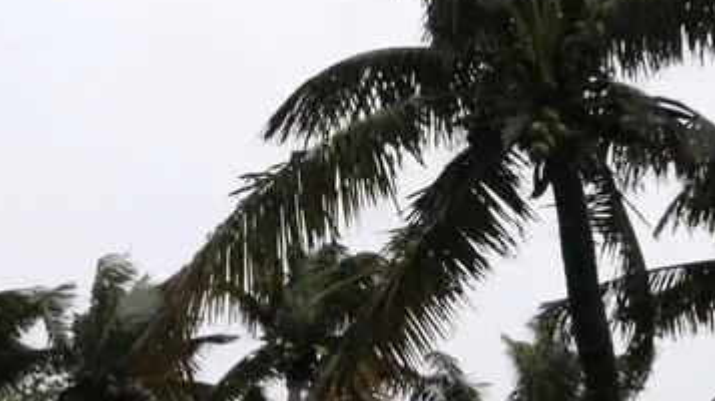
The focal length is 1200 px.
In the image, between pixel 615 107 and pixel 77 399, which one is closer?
pixel 615 107

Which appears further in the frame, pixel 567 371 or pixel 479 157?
pixel 567 371

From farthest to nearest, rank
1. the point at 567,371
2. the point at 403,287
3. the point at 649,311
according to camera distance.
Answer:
the point at 567,371 > the point at 649,311 > the point at 403,287

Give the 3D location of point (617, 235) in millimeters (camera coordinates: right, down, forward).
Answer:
(2253, 302, 10303)

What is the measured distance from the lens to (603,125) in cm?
919

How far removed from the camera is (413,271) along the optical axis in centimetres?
892

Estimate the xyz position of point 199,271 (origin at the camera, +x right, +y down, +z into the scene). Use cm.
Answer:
(-112, 50, 850)

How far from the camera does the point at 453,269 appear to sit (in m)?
9.11

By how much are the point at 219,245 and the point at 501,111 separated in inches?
92.4

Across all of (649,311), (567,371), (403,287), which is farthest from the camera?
(567,371)

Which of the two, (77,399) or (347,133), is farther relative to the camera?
(77,399)

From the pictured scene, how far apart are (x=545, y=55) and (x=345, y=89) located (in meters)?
1.92

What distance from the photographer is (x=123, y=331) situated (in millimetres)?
20543

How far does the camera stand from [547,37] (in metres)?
9.06

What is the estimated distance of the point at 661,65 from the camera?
10.0 m

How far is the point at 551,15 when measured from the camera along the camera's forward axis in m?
9.11

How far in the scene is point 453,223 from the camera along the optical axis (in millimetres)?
9121

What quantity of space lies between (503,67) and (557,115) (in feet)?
2.45

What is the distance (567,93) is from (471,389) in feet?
34.5

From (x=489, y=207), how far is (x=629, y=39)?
72.6 inches

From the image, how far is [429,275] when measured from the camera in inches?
353

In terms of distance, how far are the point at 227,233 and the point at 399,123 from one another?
1.64m

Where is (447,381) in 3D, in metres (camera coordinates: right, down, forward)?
(1.39, 2.79, 18.33)
